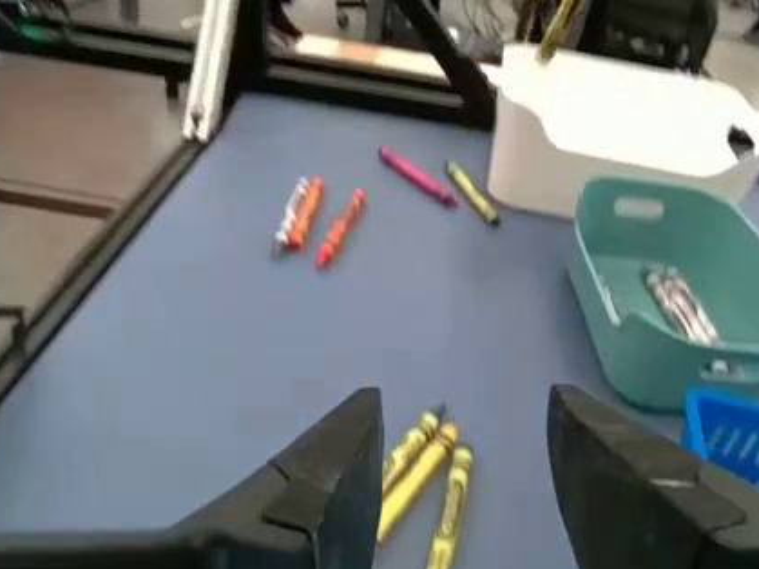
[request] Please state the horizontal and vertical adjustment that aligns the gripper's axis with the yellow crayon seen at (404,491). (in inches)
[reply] 0.5 in left / 3.8 in down
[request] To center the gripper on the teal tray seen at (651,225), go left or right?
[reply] right
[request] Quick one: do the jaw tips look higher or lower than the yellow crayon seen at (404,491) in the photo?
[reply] higher
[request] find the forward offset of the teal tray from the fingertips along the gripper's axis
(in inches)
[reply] 11.6 in
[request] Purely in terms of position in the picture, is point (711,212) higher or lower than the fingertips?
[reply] higher
